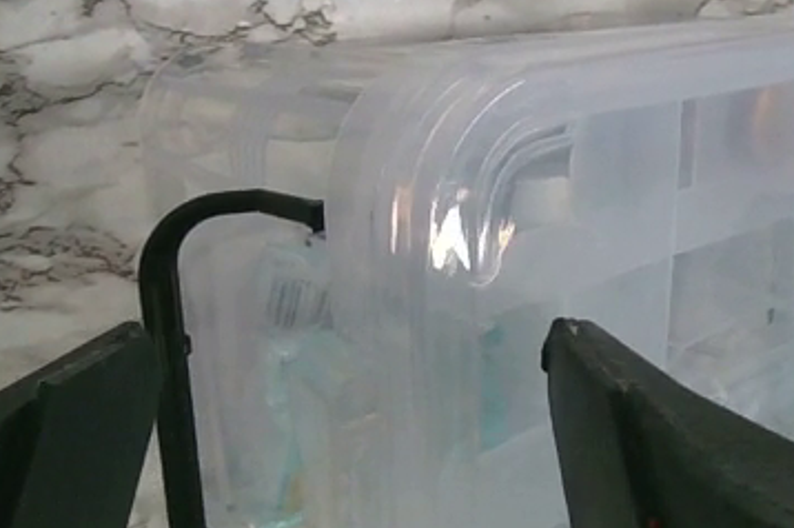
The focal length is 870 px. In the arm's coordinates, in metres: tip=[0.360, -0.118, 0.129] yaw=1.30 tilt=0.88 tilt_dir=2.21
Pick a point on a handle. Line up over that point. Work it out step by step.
Handle: pixel (158, 280)
Going straight down, the gripper lands at: (349, 339)
Gap right in the picture ≈ -0.014 m
Gap up in the picture ≈ 0.002 m
Picture right, in the arm's axes = (cos(yaw), sin(yaw)) = (cos(1.30), sin(1.30)) = (0.267, 0.964)
Picture up, in the arm's axes = (-sin(yaw), cos(yaw)) = (-0.964, 0.267)
Move = gap right × picture right + gap up × picture up = -0.014 × (0.267, 0.964) + 0.002 × (-0.964, 0.267) = (-0.006, -0.013) m
Goal = tip + move = (0.360, -0.118) + (-0.006, -0.013) = (0.354, -0.131) m
Distance to move = √((-0.006)² + (-0.013)²) = 0.014 m
Already lined up (within 0.02 m)? 0.014 < 0.02, so yes
